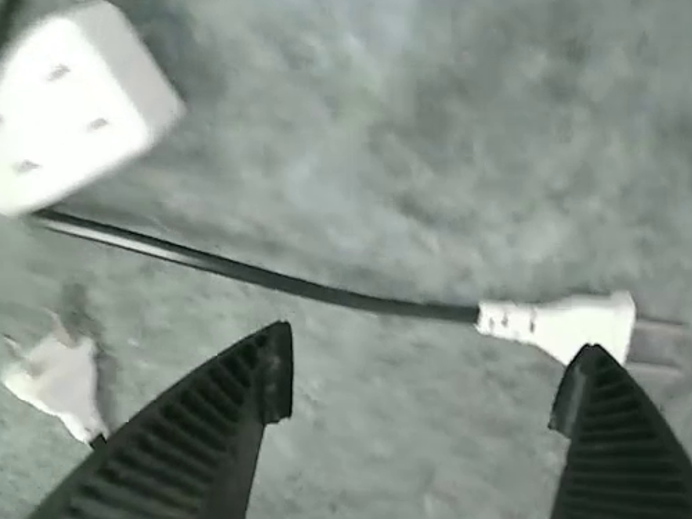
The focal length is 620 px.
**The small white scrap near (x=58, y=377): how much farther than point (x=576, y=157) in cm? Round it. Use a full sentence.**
The extra depth of the small white scrap near (x=58, y=377) over point (x=576, y=157) is 3 cm.

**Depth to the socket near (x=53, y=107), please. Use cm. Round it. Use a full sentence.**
The socket near (x=53, y=107) sits 13 cm from the camera.

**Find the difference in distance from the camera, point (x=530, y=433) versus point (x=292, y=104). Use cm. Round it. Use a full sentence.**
Relative to the camera, point (x=530, y=433) is deeper than point (x=292, y=104) by 6 cm.

